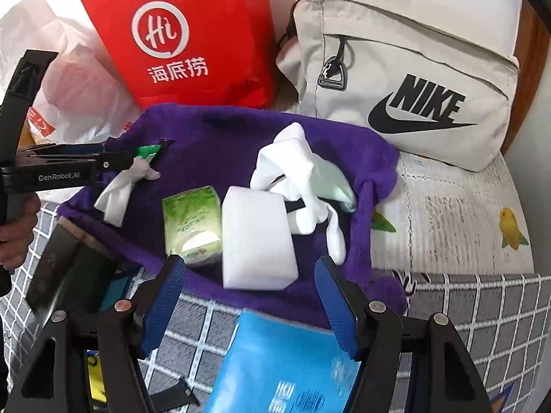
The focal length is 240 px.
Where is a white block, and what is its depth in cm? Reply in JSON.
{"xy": [259, 258], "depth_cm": 16.4}
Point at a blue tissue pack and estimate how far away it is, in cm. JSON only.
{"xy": [286, 379], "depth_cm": 10.7}
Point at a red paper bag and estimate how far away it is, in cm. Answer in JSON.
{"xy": [180, 17], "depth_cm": 20.4}
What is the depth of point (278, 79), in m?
0.326
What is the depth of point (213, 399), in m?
0.109
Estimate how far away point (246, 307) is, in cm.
15.6
